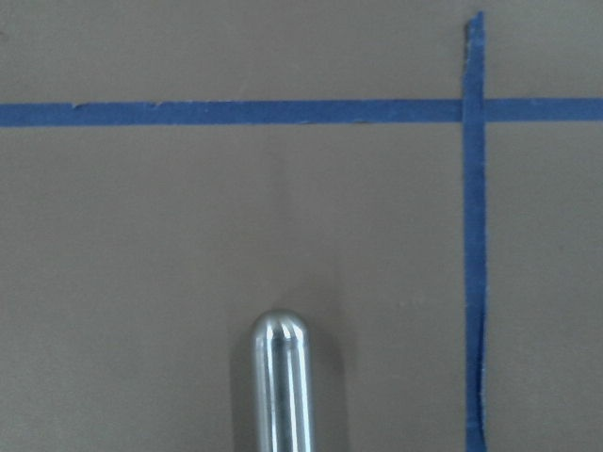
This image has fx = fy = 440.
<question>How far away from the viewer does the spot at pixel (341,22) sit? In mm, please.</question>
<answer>Roughly 183 mm</answer>
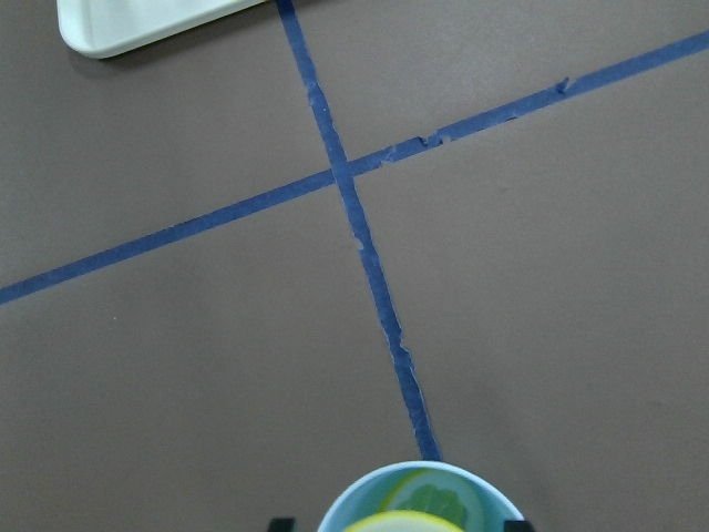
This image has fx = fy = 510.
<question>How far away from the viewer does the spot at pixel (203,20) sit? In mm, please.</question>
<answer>Roughly 333 mm</answer>
